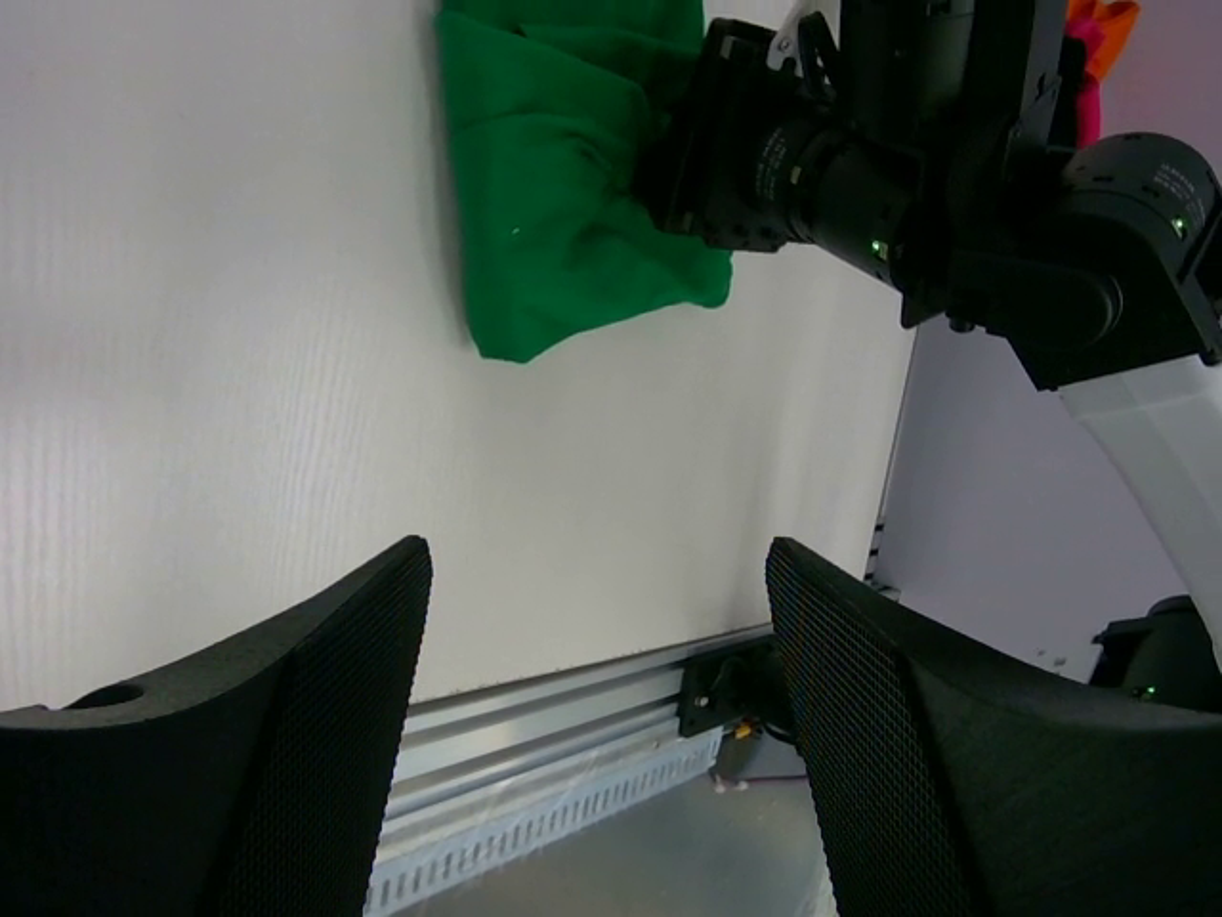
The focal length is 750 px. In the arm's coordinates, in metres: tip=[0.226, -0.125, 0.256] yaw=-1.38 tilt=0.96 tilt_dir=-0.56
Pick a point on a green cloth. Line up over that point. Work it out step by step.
Green cloth: at (562, 86)
Spot straight below the gripper: (198, 407)
Error right in the image: about 0.173 m
Error up in the image: about 0.147 m
Image right, in the arm's axes = (cos(yaw), sin(yaw)) = (cos(-1.38), sin(-1.38)) = (0.190, -0.982)
Image up, in the arm's axes = (-sin(yaw), cos(yaw)) = (0.982, 0.190)
Move = error right * image right + error up * image up = 0.173 * (0.190, -0.982) + 0.147 * (0.982, 0.190) = (0.177, -0.142) m
Goal = tip + move = (0.226, -0.125) + (0.177, -0.142) = (0.403, -0.267) m
Distance to move = sqrt(0.177^2 + (-0.142)^2) = 0.227 m
Lined up to begin with (within 0.02 m)? 0.227 >= 0.02, so no
